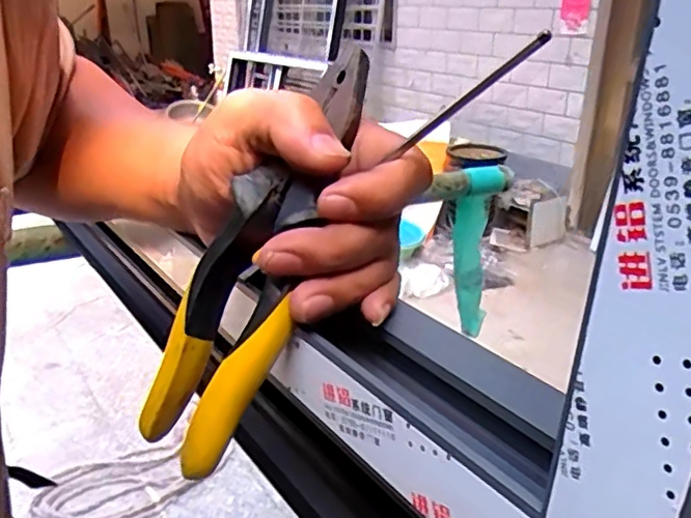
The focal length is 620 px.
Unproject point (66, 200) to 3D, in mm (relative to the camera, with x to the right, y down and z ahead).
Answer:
(-187, -39, 415)

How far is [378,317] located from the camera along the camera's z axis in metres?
0.270

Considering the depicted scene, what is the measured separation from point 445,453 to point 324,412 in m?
0.073

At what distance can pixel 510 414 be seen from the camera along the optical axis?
0.229 metres

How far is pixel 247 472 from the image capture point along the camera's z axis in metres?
1.996

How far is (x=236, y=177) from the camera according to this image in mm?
284

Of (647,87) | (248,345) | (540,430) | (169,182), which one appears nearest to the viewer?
(647,87)

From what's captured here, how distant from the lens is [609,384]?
150 mm

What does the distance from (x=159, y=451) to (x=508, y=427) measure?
2073 millimetres

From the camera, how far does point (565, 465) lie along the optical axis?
6.48 inches

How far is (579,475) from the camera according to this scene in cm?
16.2

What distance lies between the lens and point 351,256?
10.27 inches

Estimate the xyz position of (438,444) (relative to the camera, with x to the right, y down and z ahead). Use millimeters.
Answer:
(31, 63, 208)

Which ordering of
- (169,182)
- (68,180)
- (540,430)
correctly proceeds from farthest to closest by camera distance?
(68,180)
(169,182)
(540,430)

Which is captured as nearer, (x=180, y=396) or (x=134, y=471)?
(x=180, y=396)

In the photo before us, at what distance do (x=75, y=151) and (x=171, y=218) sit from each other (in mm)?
94

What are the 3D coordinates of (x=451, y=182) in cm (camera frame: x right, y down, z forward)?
(19.9, -14.3, 115.6)

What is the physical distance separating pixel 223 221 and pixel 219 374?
83 millimetres

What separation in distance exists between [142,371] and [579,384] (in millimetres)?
2602

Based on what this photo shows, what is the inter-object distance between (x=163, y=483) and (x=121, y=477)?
0.479 ft

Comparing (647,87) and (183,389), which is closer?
(647,87)

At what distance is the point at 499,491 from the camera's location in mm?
187

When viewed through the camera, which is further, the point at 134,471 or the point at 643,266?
the point at 134,471
